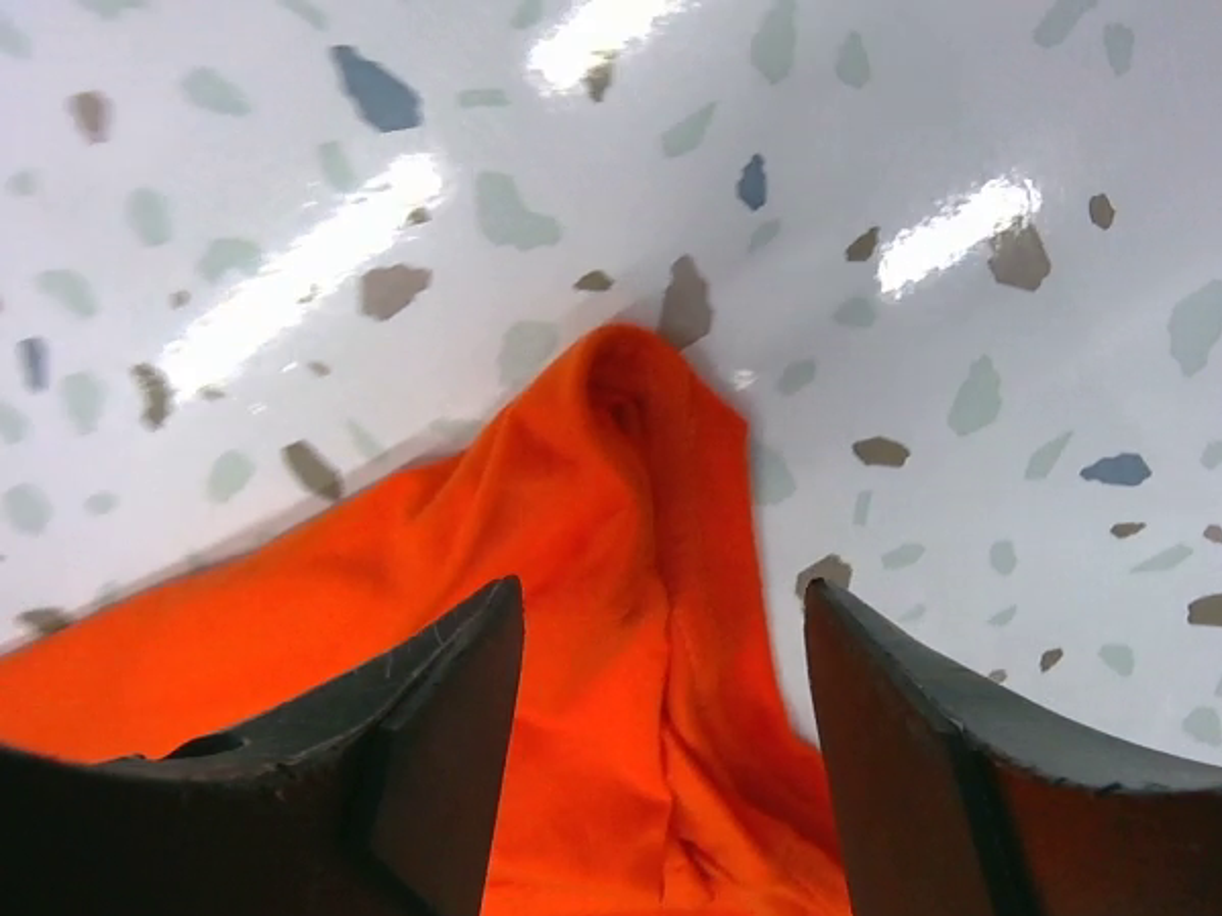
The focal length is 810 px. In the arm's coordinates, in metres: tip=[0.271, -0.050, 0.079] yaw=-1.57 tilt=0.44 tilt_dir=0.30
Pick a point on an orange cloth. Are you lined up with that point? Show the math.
Orange cloth: at (668, 825)
Spot straight below the gripper: (697, 468)
Error right in the picture ~ -0.007 m
Error up in the picture ~ -0.121 m
Picture right, in the arm's axes = (cos(yaw), sin(yaw)) = (cos(-1.57), sin(-1.57)) = (0.001, -1.000)
Picture up, in the arm's axes = (-sin(yaw), cos(yaw)) = (1.000, 0.001)
Move = error right * picture right + error up * picture up = -0.007 * (0.001, -1.000) + (-0.121) * (1.000, 0.001) = (-0.121, 0.007) m
Target = tip + move = (0.271, -0.050) + (-0.121, 0.007) = (0.150, -0.043) m
Distance to move = sqrt((-0.121)**2 + 0.007**2) = 0.121 m
Lined up (within 0.02 m)? 0.121 >= 0.02, so no
